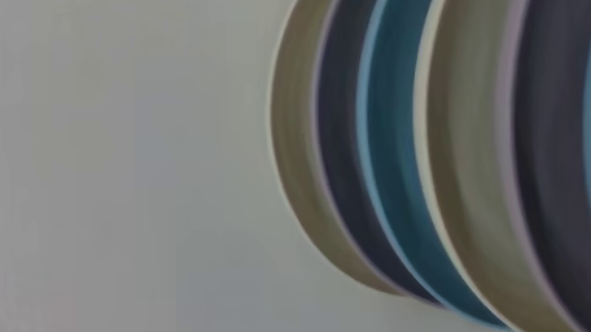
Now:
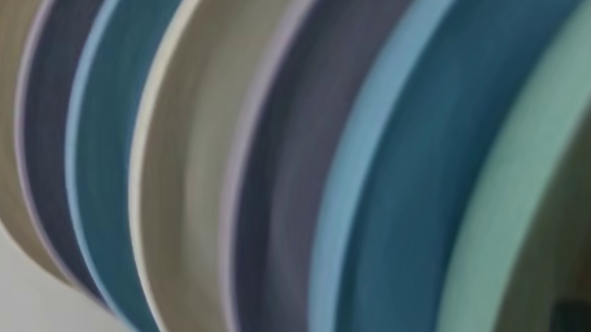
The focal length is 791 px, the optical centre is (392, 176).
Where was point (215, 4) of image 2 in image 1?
[449, 29]
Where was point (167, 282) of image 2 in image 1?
[474, 256]
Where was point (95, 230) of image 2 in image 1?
[405, 233]
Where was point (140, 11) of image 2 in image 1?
[391, 55]
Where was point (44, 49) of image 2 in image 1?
[326, 109]
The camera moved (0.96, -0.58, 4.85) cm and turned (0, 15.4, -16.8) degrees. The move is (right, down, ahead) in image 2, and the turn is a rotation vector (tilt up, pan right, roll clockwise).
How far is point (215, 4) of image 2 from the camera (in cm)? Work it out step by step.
Same point in image 1: (449, 29)
Lens distortion: small
Corrected for the turn = (449, 29) rotated by (0, -15.4, 16.8) degrees = (278, 19)
Parallax in x = 278 - 215 = 63 px
Pixels from centre = 278 - 392 = -114 px
Depth = (focal length × move right - pixels from centre × move ahead) / parallax = (791 × 0.96 - (-114) × 4.85) / 63 = (759.36 - (-552.9)) / 63 = 1312.26 / 63 = 20.8 cm
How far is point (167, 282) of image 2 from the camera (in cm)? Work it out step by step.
Same point in image 1: (474, 256)
Lens distortion: small
Corrected for the turn = (474, 256) rotated by (0, -15.4, 16.8) degrees = (236, 246)
Parallax in x = 236 - 167 = 69 px
Pixels from centre = 236 - 392 = -156 px
Depth = (focal length × move right - pixels from centre × move ahead) / parallax = (791 × 0.96 - (-156) × 4.85) / 69 = (759.36 - (-756.6)) / 69 = 1515.96 / 69 = 22.0 cm
